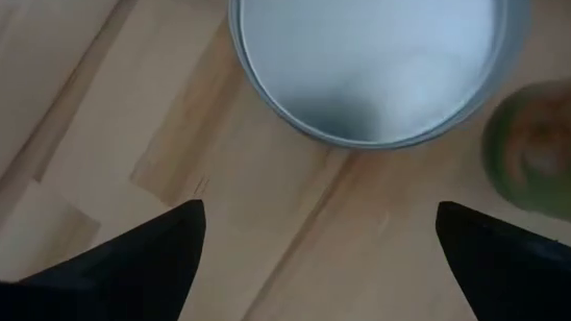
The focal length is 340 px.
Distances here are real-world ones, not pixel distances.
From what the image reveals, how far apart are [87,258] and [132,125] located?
0.114m

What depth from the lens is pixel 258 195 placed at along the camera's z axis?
168mm

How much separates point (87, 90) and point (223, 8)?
0.078 meters

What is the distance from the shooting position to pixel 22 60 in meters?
0.168

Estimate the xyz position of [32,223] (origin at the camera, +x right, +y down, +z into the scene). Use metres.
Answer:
(-0.127, 0.032, 0.173)

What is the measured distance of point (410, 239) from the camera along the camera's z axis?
167 mm

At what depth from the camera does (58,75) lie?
168 mm

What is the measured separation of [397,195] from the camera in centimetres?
16.6

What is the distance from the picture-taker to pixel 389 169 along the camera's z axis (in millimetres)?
165

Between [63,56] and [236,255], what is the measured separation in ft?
0.426

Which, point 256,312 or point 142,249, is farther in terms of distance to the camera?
point 256,312

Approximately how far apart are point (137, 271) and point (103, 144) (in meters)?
0.121

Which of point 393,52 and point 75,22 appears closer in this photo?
point 393,52

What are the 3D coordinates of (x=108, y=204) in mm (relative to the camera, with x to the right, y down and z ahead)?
(-88, 22, 171)

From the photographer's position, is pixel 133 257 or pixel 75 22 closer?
pixel 133 257

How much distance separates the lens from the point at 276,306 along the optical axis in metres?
0.171

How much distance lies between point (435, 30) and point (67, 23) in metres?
0.172

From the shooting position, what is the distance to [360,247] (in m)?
0.168

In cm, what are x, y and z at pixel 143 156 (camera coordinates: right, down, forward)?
(-7.1, -0.2, 17.0)

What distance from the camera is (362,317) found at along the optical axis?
17.0cm

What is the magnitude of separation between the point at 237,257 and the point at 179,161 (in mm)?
56
